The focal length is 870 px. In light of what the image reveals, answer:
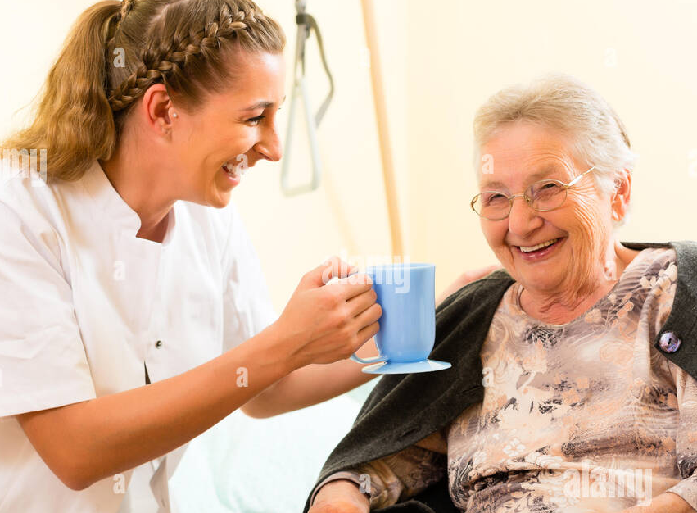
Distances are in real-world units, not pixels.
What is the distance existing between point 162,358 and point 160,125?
0.34 m

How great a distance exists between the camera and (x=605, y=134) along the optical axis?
1274 millimetres

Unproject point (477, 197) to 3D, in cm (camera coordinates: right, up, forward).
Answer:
(19, 9, 131)

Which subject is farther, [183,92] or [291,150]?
[291,150]

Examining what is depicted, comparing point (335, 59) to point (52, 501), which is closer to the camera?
point (52, 501)

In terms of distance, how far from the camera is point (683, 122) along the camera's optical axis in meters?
2.56

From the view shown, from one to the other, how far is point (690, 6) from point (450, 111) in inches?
31.6

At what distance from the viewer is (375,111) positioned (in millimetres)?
2577

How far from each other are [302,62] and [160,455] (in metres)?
1.42

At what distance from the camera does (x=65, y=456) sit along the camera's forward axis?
1044 mm

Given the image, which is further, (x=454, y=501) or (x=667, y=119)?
(x=667, y=119)

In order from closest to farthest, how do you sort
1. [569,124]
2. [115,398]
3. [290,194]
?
[115,398] < [569,124] < [290,194]

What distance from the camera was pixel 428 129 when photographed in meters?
2.99

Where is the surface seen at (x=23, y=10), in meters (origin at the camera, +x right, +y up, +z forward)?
(-0.73, 0.55, 2.01)

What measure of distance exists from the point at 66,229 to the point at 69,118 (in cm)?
15

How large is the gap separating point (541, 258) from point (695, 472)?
0.36 m

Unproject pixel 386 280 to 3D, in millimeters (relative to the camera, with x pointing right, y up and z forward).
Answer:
(47, -30, 1072)

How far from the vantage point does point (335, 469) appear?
1.31m

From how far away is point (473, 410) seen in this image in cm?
131

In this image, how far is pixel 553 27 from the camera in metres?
2.77

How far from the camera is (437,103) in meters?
2.98

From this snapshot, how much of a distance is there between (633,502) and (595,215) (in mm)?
405

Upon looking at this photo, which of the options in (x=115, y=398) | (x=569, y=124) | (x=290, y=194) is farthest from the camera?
(x=290, y=194)
